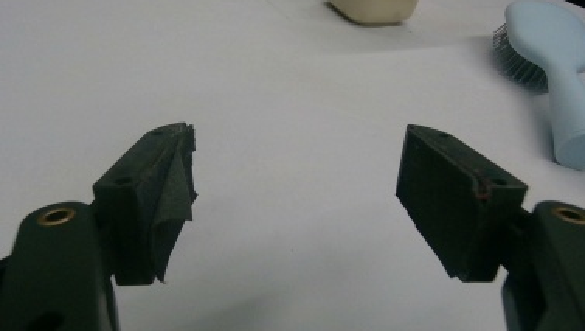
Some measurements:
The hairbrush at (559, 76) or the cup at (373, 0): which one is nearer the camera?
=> The hairbrush
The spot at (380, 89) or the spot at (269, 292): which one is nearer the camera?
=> The spot at (269, 292)
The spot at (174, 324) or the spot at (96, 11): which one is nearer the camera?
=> The spot at (174, 324)
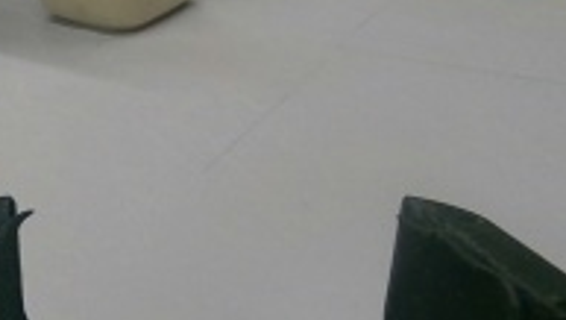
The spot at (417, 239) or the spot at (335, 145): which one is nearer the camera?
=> The spot at (417, 239)
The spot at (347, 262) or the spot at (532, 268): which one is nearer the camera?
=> The spot at (532, 268)
